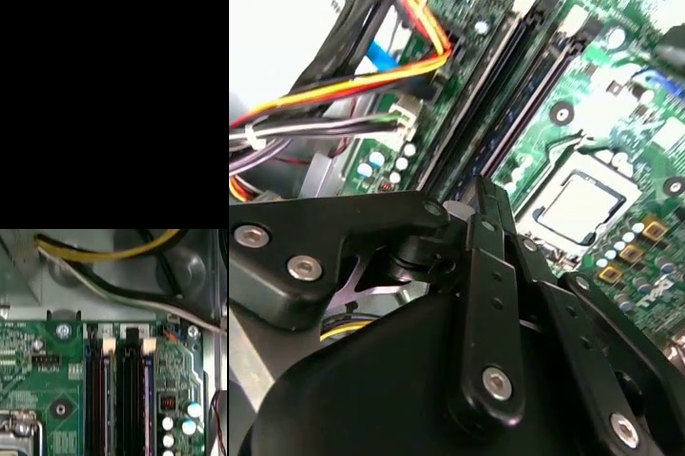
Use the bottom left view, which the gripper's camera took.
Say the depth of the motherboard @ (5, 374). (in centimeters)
20.7

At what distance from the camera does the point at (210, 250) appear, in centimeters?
23.3

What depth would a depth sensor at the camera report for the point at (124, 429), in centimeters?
20.5

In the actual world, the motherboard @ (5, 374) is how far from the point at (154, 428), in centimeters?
8.6

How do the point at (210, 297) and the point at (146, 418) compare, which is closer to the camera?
point at (146, 418)

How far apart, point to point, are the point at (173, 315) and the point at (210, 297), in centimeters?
3.1

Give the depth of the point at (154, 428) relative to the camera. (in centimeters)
19.7

